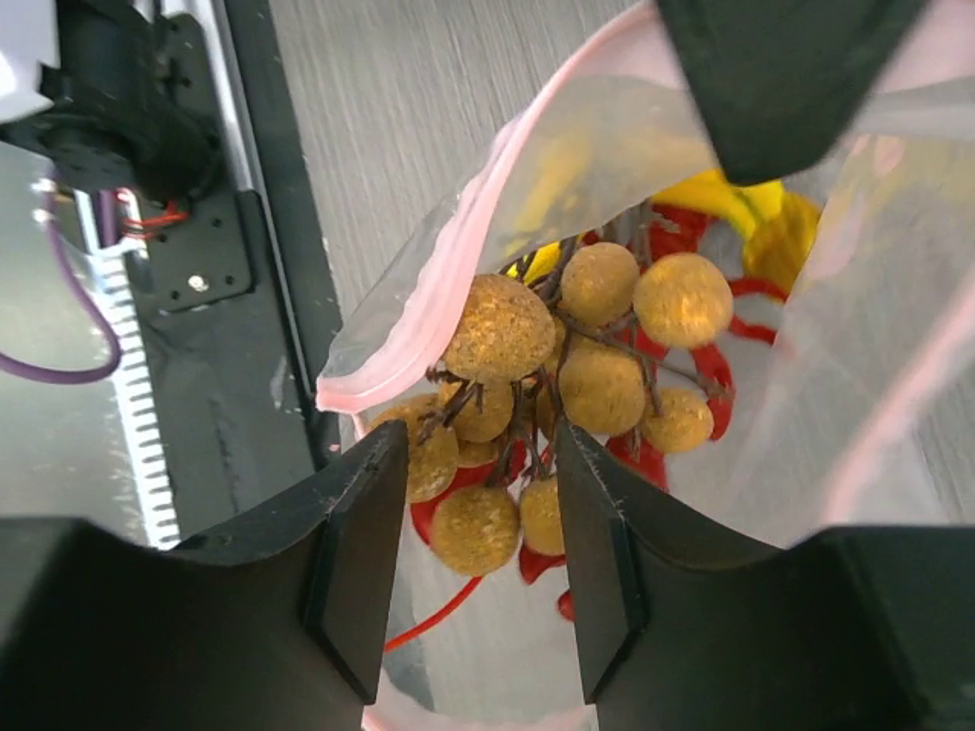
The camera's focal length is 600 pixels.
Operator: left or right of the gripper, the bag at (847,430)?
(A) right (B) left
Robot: A
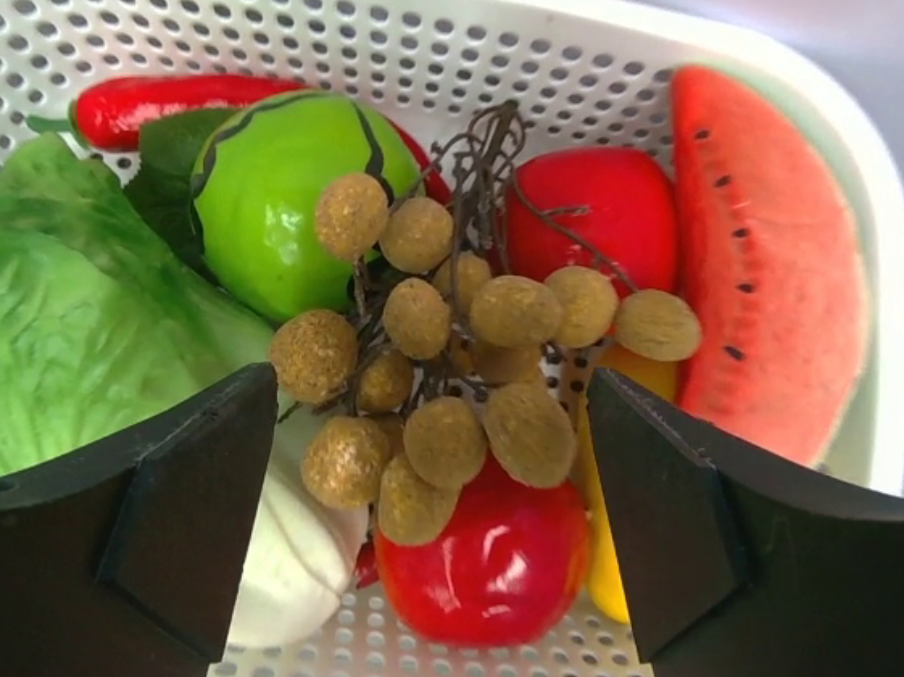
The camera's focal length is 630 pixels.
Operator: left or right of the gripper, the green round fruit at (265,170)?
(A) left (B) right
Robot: A
